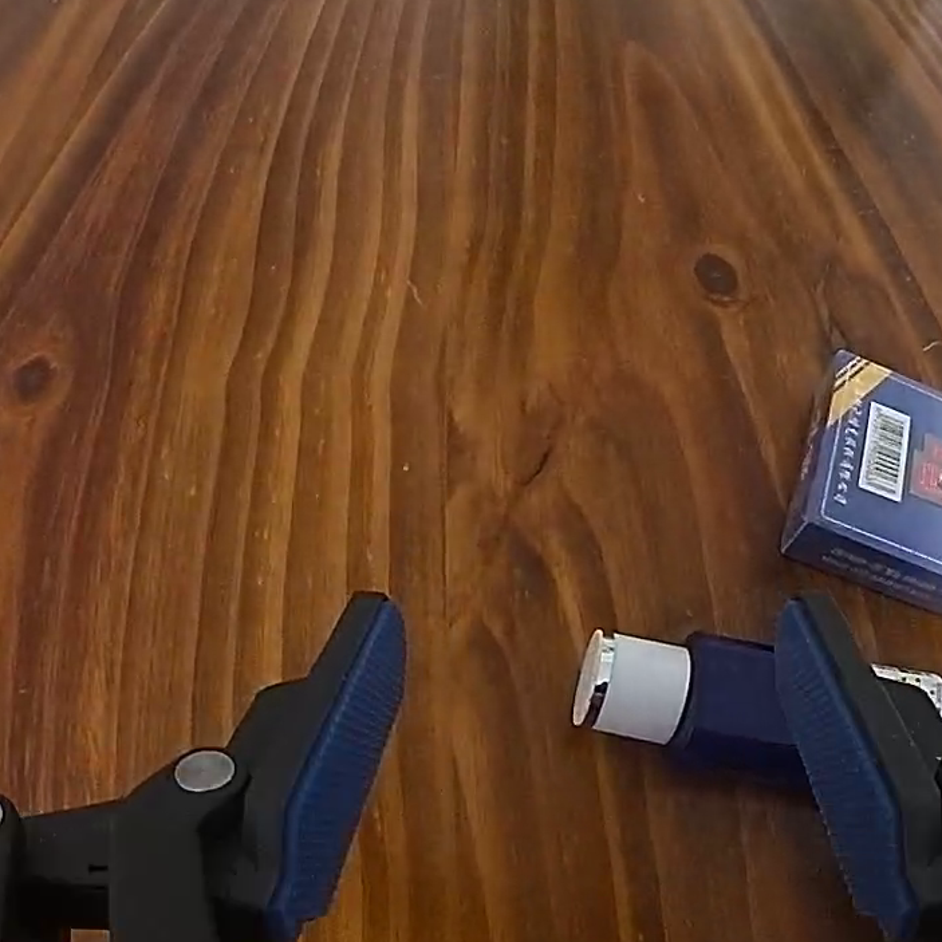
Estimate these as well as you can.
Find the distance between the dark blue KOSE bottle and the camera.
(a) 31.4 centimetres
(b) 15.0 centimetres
(b)
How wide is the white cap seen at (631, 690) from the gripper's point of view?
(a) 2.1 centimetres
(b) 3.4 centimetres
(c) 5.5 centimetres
(a)
